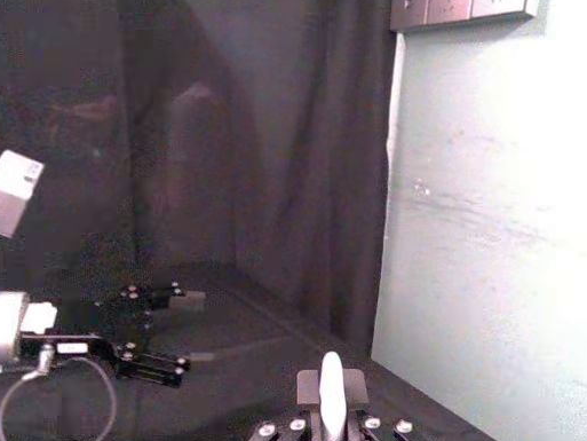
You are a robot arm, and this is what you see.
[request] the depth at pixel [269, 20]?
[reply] ~78.5 cm
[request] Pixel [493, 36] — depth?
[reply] ~70.9 cm
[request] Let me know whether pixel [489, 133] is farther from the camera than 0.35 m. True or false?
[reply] true
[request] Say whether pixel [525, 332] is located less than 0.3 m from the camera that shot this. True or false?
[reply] false
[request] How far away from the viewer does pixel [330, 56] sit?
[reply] ~82.9 cm
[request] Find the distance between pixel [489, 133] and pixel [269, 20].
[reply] ~42.3 cm
